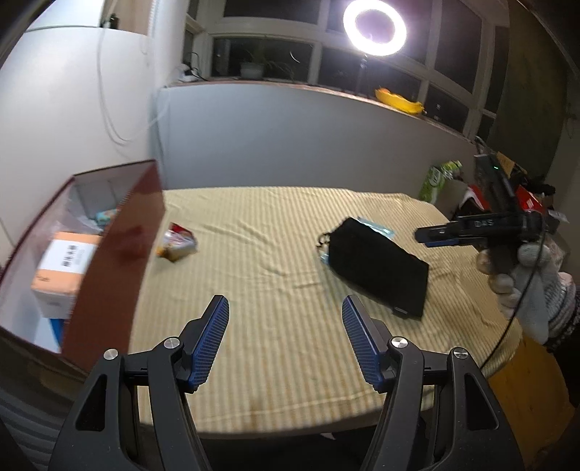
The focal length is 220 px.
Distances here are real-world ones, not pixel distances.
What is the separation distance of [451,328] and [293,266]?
0.806 ft

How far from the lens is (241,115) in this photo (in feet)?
2.055

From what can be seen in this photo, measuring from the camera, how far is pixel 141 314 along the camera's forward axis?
0.208 metres

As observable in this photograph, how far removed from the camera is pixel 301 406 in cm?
16.3

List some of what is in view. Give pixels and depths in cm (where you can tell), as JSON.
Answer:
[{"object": "red box", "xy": [120, 261], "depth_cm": 18.6}, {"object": "snack packet", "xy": [178, 241], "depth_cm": 27.7}, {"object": "lit white ring light", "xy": [374, 26]}]

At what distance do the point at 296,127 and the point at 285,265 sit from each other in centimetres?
56.7

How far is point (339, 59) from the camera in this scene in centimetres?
105.0

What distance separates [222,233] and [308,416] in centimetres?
26.6

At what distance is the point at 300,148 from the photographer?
730 millimetres

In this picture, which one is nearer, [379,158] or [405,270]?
[405,270]

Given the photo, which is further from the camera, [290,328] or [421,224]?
[421,224]

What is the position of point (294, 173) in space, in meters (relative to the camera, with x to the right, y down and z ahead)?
(0.028, -0.249, 0.794)

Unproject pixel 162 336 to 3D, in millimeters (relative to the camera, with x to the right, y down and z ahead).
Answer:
(-133, 102, 195)

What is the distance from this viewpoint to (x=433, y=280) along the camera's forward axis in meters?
0.294

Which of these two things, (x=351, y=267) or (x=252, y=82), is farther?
(x=252, y=82)

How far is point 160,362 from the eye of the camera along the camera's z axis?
5.9 centimetres

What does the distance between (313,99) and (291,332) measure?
2.260 feet

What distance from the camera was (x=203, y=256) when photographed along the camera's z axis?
28.7cm
